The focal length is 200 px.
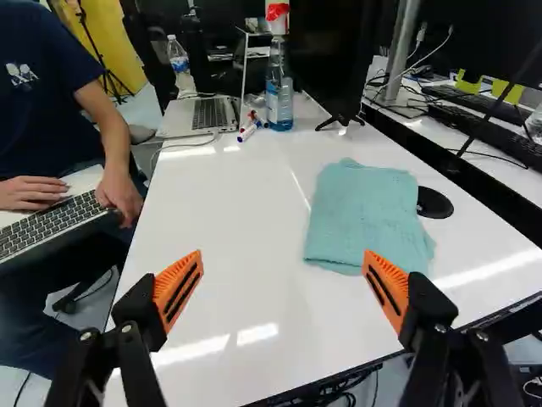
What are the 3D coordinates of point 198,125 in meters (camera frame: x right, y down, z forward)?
(-0.233, -0.249, 0.585)

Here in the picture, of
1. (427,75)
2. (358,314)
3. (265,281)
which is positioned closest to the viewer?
(358,314)

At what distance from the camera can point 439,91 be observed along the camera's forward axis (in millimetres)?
773

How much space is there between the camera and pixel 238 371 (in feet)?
0.634

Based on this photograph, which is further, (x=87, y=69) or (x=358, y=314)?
(x=87, y=69)

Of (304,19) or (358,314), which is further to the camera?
(304,19)

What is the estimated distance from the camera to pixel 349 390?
75.2 cm

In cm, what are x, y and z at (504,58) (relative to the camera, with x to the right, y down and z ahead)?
(52.4, -35.7, 44.0)

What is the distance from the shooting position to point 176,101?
0.748m

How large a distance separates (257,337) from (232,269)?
8.9cm

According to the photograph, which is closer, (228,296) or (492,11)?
(228,296)

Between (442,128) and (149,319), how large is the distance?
774mm

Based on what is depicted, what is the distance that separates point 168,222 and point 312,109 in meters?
0.609

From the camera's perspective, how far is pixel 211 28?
5.569 ft

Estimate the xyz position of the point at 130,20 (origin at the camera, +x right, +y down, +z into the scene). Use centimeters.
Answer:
(-80.4, -103.7, 105.3)

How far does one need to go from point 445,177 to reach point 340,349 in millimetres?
413

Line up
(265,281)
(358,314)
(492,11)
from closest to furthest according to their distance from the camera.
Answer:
(358,314)
(265,281)
(492,11)

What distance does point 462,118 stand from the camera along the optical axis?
54.9 centimetres

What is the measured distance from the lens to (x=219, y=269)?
271 millimetres

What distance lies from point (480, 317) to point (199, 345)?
315mm

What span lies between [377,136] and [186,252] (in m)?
0.553

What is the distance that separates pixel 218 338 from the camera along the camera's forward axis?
8.38 inches

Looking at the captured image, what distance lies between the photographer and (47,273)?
531 millimetres
